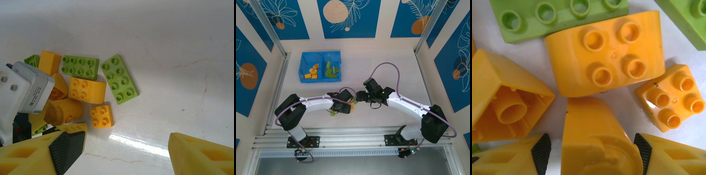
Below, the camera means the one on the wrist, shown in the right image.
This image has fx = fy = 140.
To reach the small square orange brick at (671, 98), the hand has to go right.
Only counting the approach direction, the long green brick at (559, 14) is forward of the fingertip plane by 0.6 centimetres.
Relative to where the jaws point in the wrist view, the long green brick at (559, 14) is 7.4 centimetres up.
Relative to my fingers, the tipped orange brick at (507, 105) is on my left.
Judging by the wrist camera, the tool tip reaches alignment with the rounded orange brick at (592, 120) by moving up.
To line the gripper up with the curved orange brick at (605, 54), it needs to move 0.6 centimetres right.
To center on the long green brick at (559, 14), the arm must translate left.
